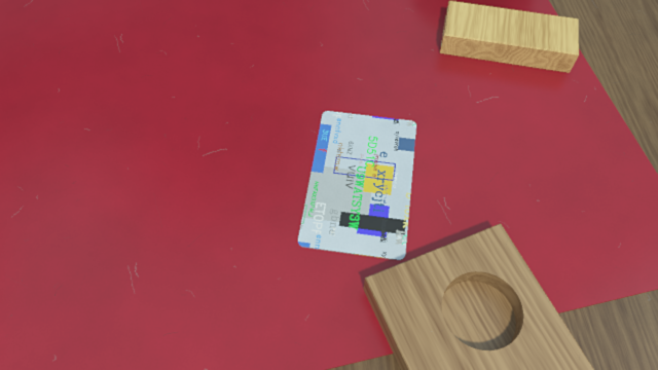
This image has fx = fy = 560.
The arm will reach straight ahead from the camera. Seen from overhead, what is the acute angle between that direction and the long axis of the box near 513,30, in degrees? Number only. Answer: 78
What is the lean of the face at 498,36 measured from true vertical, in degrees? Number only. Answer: 88
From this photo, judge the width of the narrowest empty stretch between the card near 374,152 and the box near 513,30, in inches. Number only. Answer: 2
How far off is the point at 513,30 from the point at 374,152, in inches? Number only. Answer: 5
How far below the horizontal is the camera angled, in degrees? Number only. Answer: 60
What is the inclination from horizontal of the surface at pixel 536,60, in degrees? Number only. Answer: 90
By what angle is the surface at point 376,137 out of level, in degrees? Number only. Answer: 0
